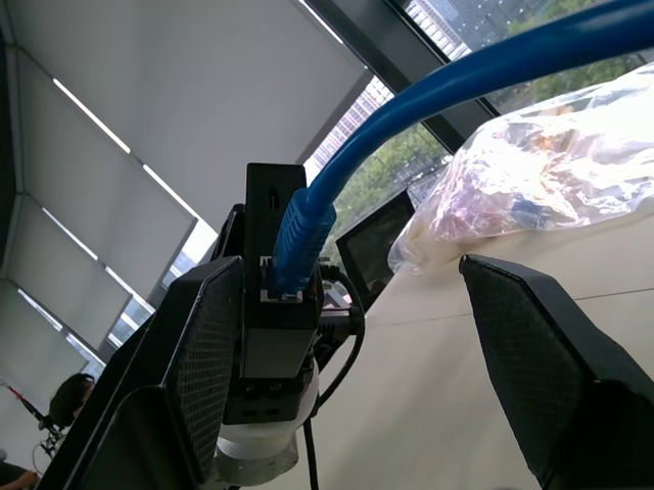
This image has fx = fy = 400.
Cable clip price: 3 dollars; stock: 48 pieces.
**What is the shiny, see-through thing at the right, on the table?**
A clear plastic bag

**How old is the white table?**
Can't tell from the photo

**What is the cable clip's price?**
The cable clip costs 3 dollars.

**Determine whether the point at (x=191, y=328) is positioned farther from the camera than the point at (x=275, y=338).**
no

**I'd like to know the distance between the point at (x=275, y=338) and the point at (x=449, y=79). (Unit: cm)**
approximately 7.9 cm

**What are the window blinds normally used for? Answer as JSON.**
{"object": "window blinds", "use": "blocking sunlight"}

